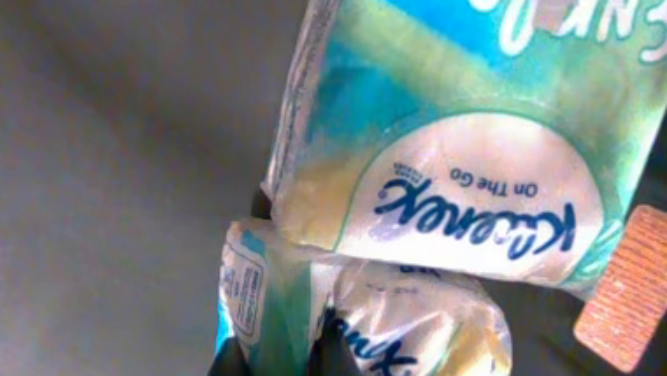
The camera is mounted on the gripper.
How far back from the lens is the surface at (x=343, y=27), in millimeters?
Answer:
The camera is 79 millimeters from the surface at (x=343, y=27).
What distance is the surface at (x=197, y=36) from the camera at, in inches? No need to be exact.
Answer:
Estimated at 5 inches.
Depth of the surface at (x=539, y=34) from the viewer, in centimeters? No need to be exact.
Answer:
Estimated at 8 centimeters.
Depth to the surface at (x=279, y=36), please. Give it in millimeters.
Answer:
121 millimeters from the camera.
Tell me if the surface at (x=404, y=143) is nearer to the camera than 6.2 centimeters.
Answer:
No.
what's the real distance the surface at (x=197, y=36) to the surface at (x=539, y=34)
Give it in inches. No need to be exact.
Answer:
Best guess: 3 inches.
